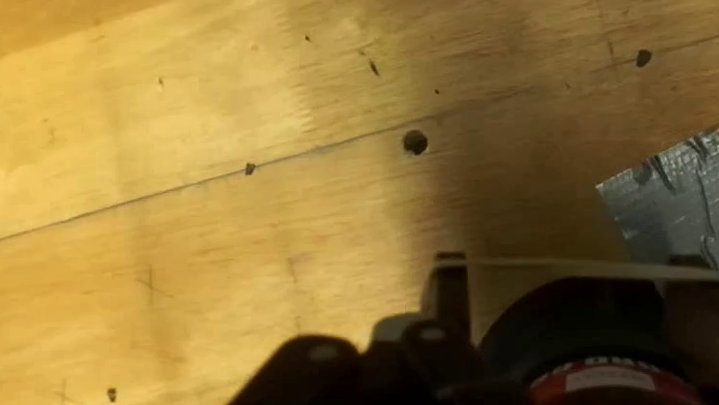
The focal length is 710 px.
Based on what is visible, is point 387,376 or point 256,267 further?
point 256,267

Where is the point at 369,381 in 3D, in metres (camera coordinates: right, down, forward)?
(0.002, 0.030, 0.118)

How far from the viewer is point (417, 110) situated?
278mm

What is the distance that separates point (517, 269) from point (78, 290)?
18.9 cm

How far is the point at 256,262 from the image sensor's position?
0.982 feet

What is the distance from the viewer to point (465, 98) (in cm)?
27.2

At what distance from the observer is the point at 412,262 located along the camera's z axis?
0.918 ft

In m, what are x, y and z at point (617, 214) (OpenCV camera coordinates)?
(0.096, 0.005, 0.256)

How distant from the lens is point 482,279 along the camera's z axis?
272mm

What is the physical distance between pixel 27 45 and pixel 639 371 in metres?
0.287

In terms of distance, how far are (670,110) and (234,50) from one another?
0.175 metres

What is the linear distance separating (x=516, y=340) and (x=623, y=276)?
0.048 m

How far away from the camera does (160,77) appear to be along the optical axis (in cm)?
31.0

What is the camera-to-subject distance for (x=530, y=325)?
251 millimetres

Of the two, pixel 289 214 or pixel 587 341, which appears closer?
pixel 587 341

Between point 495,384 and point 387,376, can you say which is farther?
point 387,376

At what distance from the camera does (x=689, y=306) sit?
0.146 m
